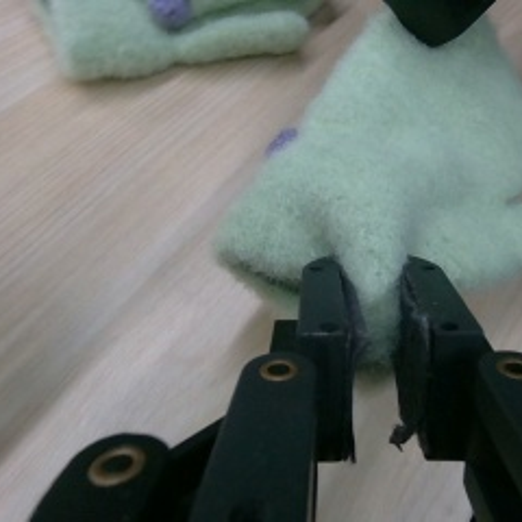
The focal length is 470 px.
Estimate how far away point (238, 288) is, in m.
0.14
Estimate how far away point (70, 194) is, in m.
0.15
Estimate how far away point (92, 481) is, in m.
0.05
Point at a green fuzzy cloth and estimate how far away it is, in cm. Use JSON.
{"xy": [112, 44], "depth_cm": 15.8}
